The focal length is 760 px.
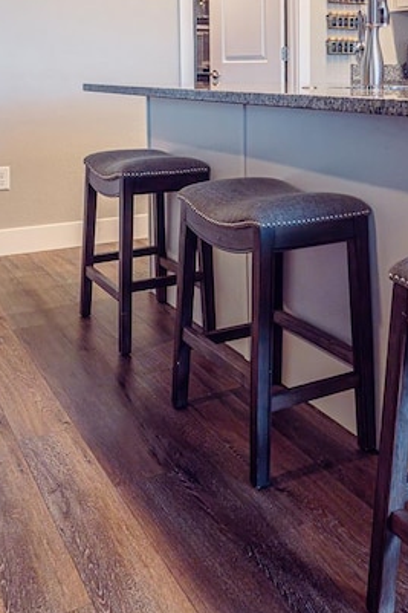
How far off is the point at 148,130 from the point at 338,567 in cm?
214

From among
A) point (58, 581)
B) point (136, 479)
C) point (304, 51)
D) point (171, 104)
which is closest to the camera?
point (58, 581)

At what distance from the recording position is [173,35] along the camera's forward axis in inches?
170

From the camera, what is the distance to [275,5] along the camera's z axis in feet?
15.2

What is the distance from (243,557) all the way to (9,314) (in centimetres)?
187

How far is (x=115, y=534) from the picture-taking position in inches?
65.7

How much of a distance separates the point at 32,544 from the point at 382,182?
1.06m

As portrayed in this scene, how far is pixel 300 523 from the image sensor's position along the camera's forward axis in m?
1.65

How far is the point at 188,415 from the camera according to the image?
2186 mm

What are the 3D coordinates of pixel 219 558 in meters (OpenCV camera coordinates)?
(0.04, 0.48, 1.56)

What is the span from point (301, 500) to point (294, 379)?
1.69ft

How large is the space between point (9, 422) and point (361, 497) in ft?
3.29

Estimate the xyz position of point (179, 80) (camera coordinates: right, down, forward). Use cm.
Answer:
(-14, -131, 434)

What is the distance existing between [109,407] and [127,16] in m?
2.73

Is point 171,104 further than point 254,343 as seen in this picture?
Yes

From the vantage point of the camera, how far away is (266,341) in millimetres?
1704

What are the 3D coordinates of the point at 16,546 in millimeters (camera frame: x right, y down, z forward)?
(-363, 470, 1658)

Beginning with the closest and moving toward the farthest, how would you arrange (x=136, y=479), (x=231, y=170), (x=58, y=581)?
(x=58, y=581), (x=136, y=479), (x=231, y=170)

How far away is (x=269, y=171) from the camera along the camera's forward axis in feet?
7.21

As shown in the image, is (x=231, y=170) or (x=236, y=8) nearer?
(x=231, y=170)

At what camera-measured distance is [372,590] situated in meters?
1.35

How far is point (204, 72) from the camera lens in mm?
5617

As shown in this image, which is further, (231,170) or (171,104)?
(171,104)
